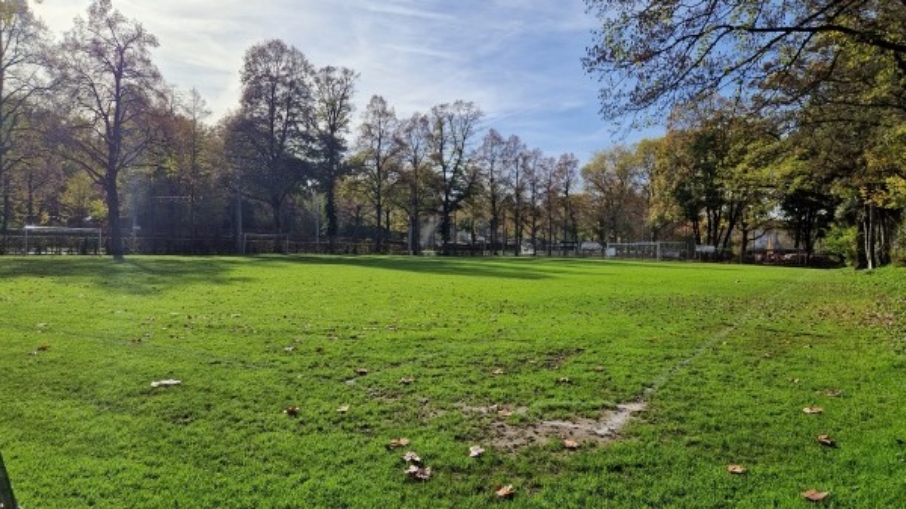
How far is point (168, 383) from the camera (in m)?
6.21
